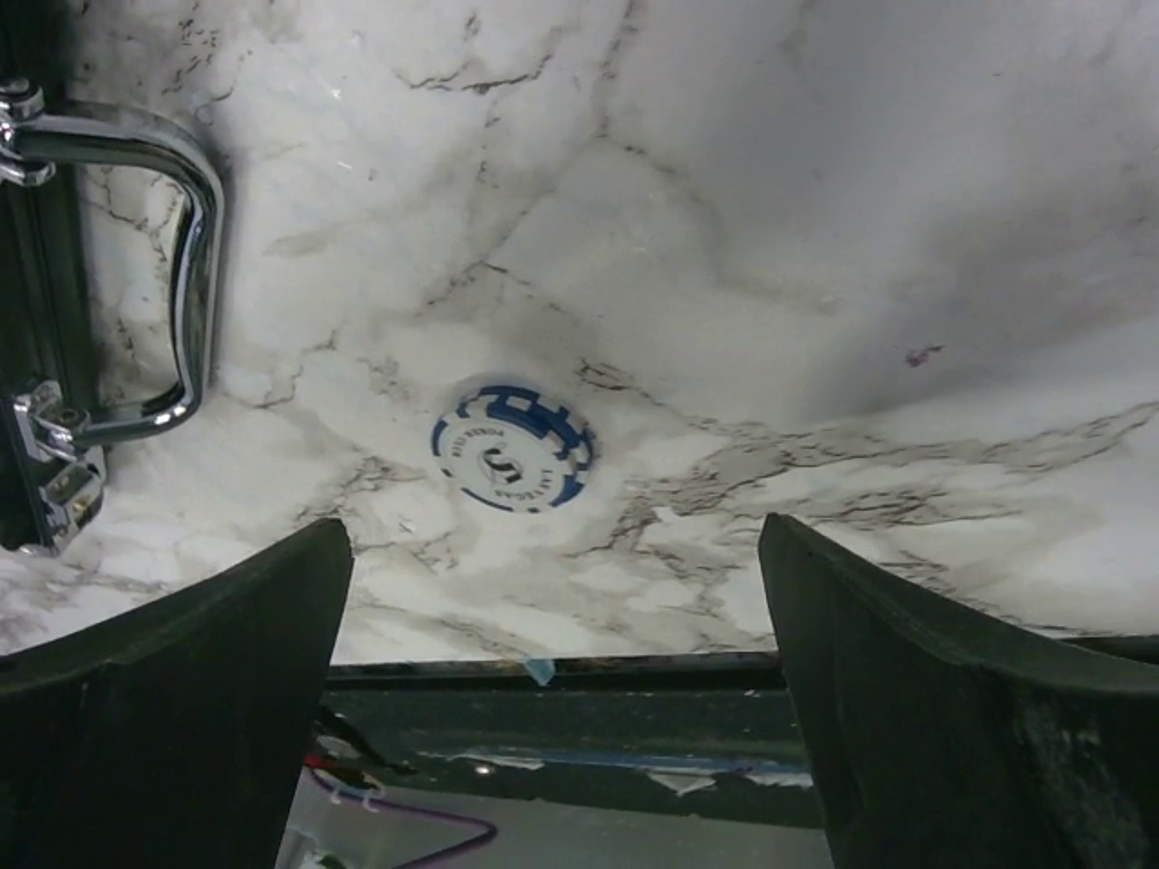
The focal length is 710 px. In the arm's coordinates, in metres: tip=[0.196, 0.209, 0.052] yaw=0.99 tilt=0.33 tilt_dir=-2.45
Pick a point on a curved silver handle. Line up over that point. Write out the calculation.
Curved silver handle: pixel (95, 134)
Spot straight below the gripper: (610, 406)
Offset right in the picture ~ -0.094 m
Offset up in the picture ~ 0.068 m
Picture right, in the arm's axes = (cos(yaw), sin(yaw)) = (cos(0.99), sin(0.99)) = (0.549, 0.836)
Picture up, in the arm's axes = (-sin(yaw), cos(yaw)) = (-0.836, 0.549)
Move = offset right * picture right + offset up * picture up = -0.094 * (0.549, 0.836) + 0.068 * (-0.836, 0.549) = (-0.108, -0.041) m
New position = tip + move = (0.196, 0.209) + (-0.108, -0.041) = (0.088, 0.168) m
Distance to move = sqrt((-0.108)**2 + (-0.041)**2) = 0.116 m
Already lined up (within 0.02 m)? 0.116 >= 0.02, so no
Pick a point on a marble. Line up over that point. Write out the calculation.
Marble: pixel (823, 248)
Spot straight below the gripper: (610, 406)
Offset right in the picture ~ 0.041 m
Offset up in the picture ~ 0.050 m
Picture right, in the arm's axes = (cos(yaw), sin(yaw)) = (cos(0.99), sin(0.99)) = (0.549, 0.836)
Picture up, in the arm's axes = (-sin(yaw), cos(yaw)) = (-0.836, 0.549)
Move = offset right * picture right + offset up * picture up = 0.041 * (0.549, 0.836) + 0.050 * (-0.836, 0.549) = (-0.019, 0.062) m
New position = tip + move = (0.196, 0.209) + (-0.019, 0.062) = (0.177, 0.271) m
Distance to move = sqrt((-0.019)**2 + 0.062**2) = 0.065 m
Already lined up (within 0.02 m)? 0.065 >= 0.02, so no
